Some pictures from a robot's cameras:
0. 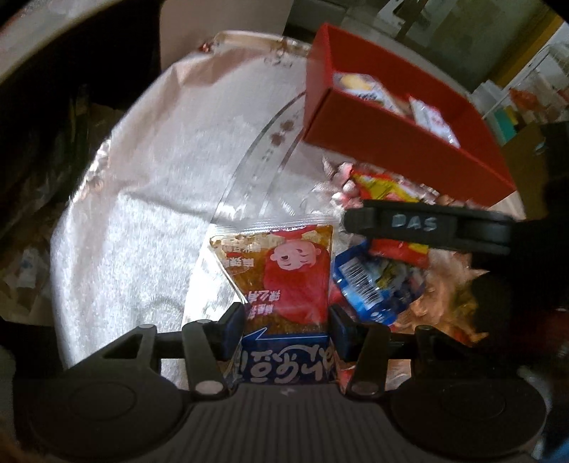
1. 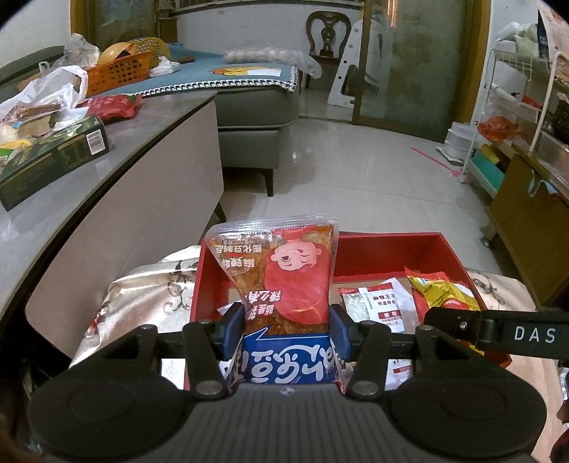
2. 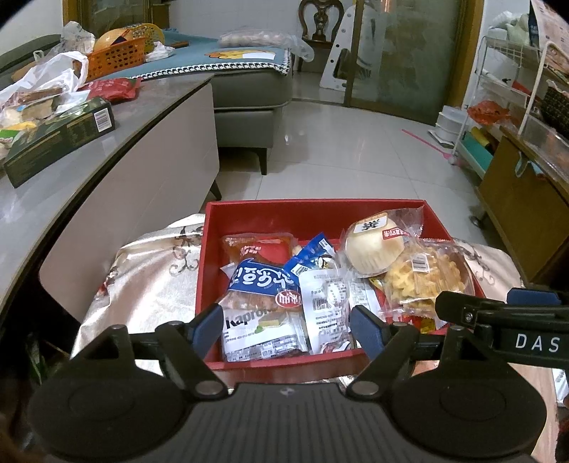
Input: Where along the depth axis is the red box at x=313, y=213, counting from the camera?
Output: About 0.309 metres
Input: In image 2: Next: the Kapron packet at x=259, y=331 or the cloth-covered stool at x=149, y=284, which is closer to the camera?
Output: The Kapron packet
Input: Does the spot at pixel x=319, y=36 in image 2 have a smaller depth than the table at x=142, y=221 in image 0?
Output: No
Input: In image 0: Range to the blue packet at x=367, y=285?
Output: About 0.192 metres
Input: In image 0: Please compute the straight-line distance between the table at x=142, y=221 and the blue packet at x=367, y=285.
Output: About 0.173 metres
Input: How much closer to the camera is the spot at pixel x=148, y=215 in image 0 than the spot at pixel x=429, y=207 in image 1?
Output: 0.748 metres
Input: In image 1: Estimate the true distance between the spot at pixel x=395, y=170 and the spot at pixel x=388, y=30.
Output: About 1.004 metres
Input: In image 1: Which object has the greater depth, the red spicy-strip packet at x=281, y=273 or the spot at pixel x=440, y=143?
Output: The spot at pixel x=440, y=143
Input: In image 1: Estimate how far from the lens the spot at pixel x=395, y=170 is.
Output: About 1.121 metres
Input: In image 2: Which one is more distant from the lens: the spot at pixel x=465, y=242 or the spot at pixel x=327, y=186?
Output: The spot at pixel x=327, y=186
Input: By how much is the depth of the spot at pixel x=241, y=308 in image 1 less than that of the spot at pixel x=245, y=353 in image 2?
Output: 0.084 metres
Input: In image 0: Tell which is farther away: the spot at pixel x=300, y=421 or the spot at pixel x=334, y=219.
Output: The spot at pixel x=334, y=219
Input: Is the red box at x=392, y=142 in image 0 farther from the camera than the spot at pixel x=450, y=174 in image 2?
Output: No
